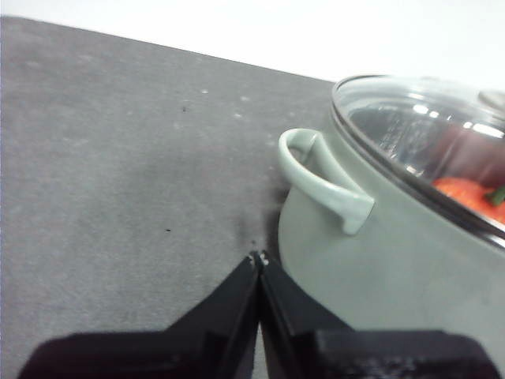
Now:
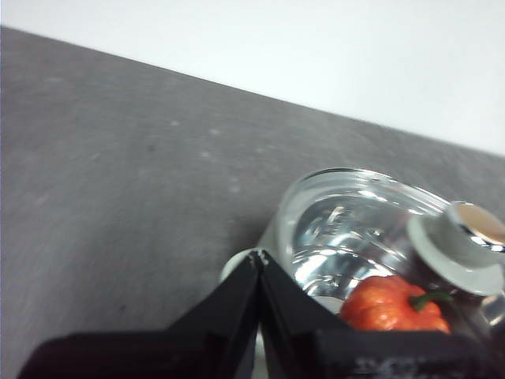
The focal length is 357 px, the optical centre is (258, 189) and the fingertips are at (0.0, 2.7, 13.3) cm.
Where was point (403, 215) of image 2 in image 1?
[457, 131]
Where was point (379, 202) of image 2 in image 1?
[432, 118]
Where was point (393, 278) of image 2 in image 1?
[461, 178]
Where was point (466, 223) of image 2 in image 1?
out of view
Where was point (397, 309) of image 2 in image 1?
[472, 200]
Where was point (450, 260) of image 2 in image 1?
out of view
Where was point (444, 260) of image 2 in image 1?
out of view
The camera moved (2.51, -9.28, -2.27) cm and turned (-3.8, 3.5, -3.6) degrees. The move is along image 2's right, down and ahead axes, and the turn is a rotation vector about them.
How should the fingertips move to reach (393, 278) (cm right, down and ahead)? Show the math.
In image 1: (461, 178)
Lens distortion: small
With the camera's turn undone = (461, 178) rotated by (3.8, -3.5, 3.6) degrees = (435, 167)
Disparity in y = 167 - 278 = -111 px
Pixels from centre = 167 - 189 = -22 px
Depth = (focal length · move down - pixels from centre · move ahead) / disparity = (357 · (-9.28) - (-22) · (-2.27)) / (-111) = (-3312.96 - 49.94) / (-111) = -3362.9 / (-111) = 30.3 cm
Right of the camera ≈ 11.4 cm
Down from the camera ≈ 7.4 cm
Offset = (right, down, depth) - fingertips = (11.4, 7.4, 30.3) - (0.0, 2.7, 13.3) = (11.4, 4.7, 17.0) cm
Between the fingers? no
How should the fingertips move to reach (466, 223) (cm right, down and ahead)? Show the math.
In image 1: out of view, so can't triangulate
Estimated depth ≈ 22.7 cm
Right of the camera = (x - centre x) · depth / focal length = (466 - 258) · 22.7 / 357 = 13.2 cm
Down from the camera = (y - centre y) · depth / focal length = (223 - 189) · 22.7 / 357 = 2.2 cm
Offset = (right, down, depth) - fingertips = (13.2, 2.2, 22.7) - (0.0, 2.7, 13.3) = (13.2, -0.5, 9.4) cm
Between the fingers? no
